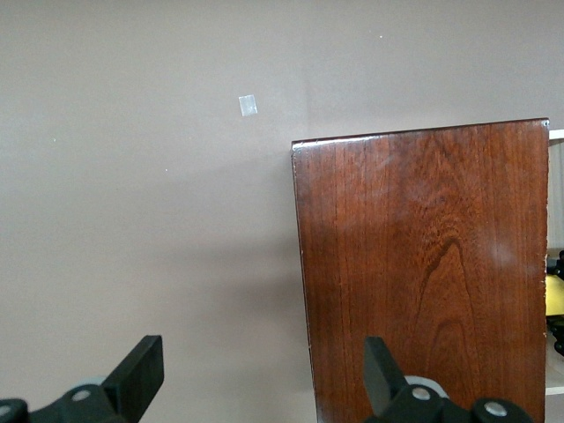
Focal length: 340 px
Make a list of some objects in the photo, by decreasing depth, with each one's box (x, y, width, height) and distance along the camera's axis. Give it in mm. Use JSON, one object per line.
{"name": "white tape piece", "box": [239, 94, 18, 22], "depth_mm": 536}
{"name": "brown wooden panel", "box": [293, 119, 255, 304], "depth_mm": 354}

